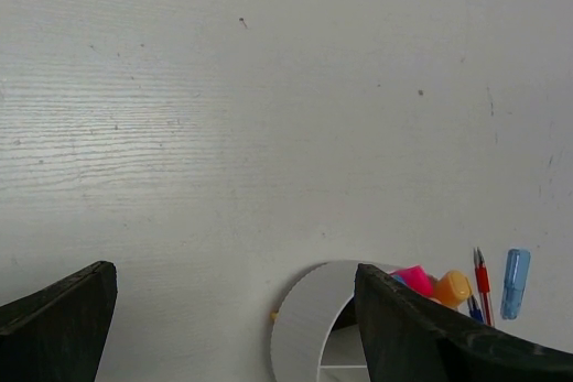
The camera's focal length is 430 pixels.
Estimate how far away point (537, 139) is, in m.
0.53
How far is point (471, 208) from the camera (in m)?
0.49
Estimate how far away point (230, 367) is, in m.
0.37
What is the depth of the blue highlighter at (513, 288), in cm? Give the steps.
Real size ≈ 8.5 cm
Opposite edges: (508, 319), (520, 249)
Size in pixels = √((520 − 508)² + (319 − 249)²) = 71 px
Depth = focal length × real size ÷ size in pixels = 430 × 8.5 ÷ 71 = 51.5 cm
